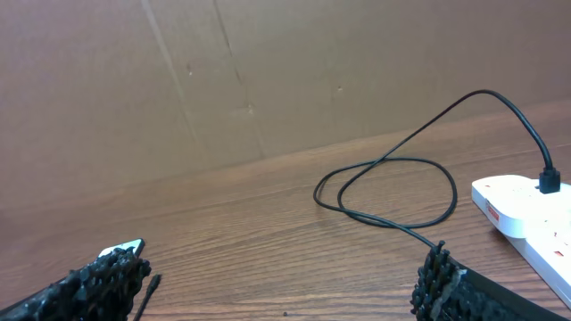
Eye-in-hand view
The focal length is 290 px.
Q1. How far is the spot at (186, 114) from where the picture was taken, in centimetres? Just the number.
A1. 64.2

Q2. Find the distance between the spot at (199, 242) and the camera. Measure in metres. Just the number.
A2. 0.438

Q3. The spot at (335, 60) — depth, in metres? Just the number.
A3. 0.554

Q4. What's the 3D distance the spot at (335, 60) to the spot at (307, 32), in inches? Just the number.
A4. 2.9

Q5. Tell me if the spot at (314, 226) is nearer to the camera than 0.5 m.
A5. yes

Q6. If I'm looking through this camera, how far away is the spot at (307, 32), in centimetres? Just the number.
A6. 54.1

